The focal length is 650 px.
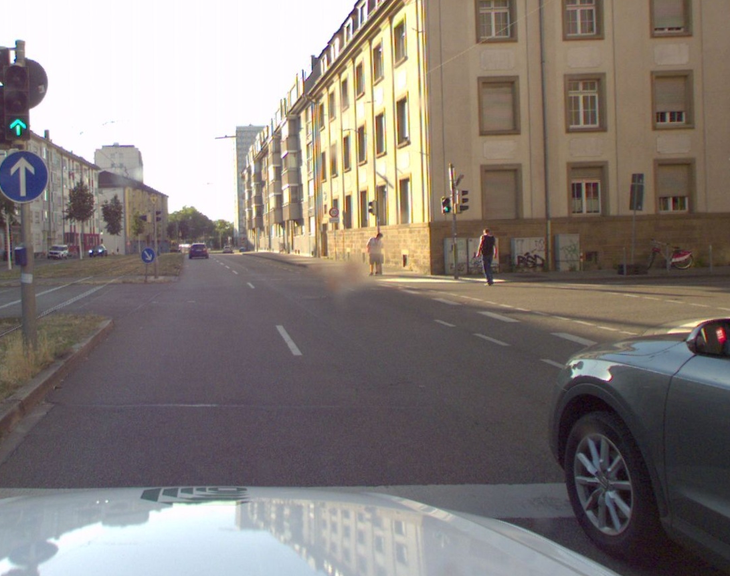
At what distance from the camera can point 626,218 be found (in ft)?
92.3

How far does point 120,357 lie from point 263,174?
7118 cm

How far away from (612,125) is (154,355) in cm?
2394

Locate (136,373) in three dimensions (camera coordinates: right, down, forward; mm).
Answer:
(-2601, 984, 7092)

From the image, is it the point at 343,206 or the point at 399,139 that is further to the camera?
the point at 343,206

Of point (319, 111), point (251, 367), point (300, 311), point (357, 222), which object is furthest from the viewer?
point (319, 111)

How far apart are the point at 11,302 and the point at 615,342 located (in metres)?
15.1

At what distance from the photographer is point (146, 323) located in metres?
11.4

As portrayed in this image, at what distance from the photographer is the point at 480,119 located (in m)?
26.7

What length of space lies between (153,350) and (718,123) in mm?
26564

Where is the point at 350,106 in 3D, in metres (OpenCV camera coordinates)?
(-0.99, -9.98, 36.70)

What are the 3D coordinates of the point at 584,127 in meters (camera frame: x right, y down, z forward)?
(7.88, -6.12, 27.63)

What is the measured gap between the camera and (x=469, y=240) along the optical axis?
2646cm

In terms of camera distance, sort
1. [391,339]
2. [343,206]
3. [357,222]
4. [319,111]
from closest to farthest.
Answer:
[391,339]
[357,222]
[343,206]
[319,111]

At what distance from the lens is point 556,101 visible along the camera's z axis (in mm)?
27320

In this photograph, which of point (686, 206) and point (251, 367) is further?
point (686, 206)

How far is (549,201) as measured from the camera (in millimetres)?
27419

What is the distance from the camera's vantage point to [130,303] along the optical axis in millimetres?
14845

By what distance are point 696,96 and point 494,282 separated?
1297 cm

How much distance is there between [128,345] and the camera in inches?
356

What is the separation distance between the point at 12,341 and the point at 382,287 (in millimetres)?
13314

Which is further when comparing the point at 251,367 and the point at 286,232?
the point at 286,232

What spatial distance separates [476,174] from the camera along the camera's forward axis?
2683 centimetres
